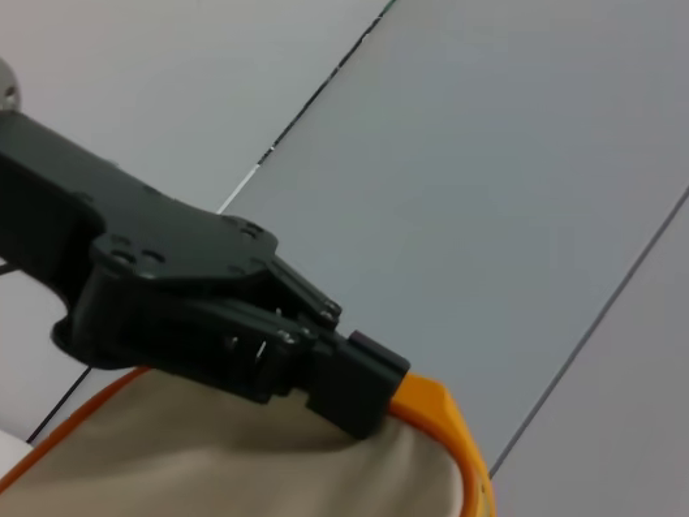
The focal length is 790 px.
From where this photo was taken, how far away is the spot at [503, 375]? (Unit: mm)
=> 549
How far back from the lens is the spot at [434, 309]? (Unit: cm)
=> 60.3
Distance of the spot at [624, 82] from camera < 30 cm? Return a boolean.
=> false
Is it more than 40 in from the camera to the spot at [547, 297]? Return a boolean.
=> false
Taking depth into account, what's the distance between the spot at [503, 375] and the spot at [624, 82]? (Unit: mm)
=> 244
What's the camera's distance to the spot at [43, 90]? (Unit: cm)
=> 65.6
